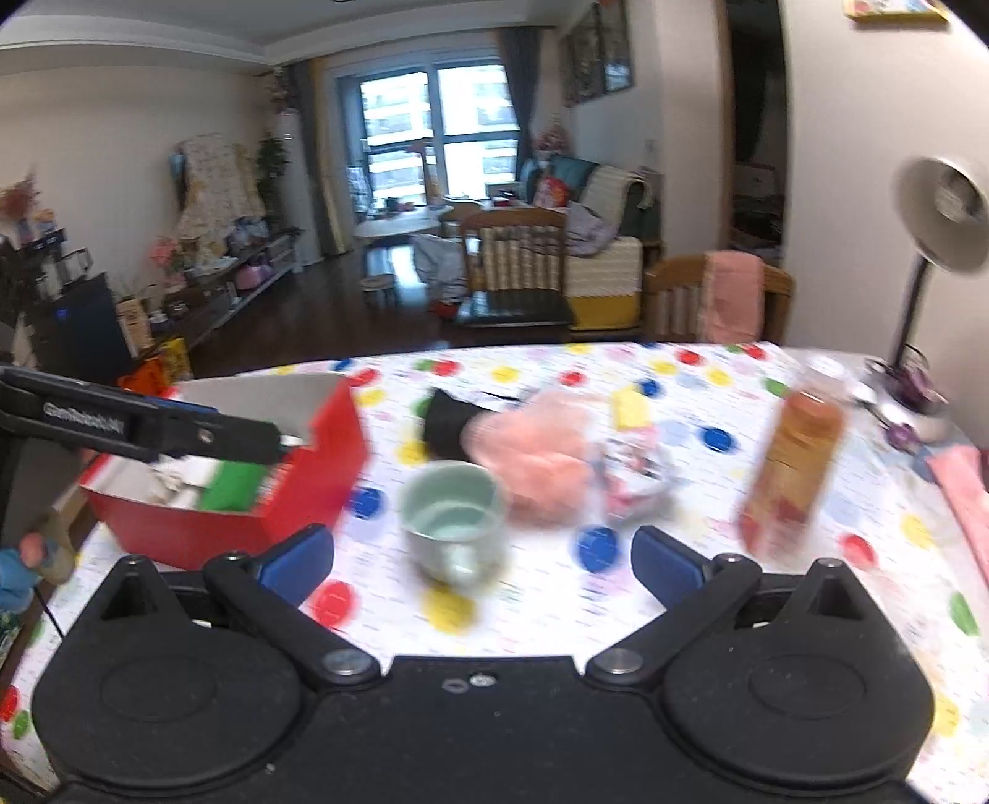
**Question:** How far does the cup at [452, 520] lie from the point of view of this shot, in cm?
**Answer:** 39.9 cm

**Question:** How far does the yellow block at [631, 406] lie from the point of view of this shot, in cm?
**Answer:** 51.9 cm

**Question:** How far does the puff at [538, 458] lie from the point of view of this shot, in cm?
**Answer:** 38.1 cm

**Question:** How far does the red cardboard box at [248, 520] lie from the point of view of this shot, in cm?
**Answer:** 30.1 cm

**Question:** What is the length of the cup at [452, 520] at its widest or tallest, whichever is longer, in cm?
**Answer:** 11.1 cm

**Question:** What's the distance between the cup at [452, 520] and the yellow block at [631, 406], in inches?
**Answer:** 10.0 in

